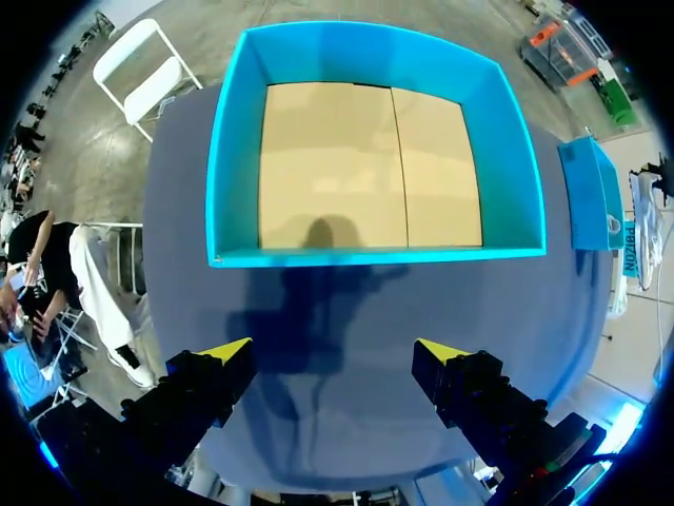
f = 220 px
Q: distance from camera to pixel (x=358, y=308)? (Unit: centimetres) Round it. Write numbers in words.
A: thirty-two centimetres
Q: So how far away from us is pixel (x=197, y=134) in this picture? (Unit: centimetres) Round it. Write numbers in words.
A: twenty-eight centimetres
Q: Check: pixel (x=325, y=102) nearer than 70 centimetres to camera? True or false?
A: true
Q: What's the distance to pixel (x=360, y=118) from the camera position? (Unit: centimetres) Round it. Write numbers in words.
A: thirty centimetres
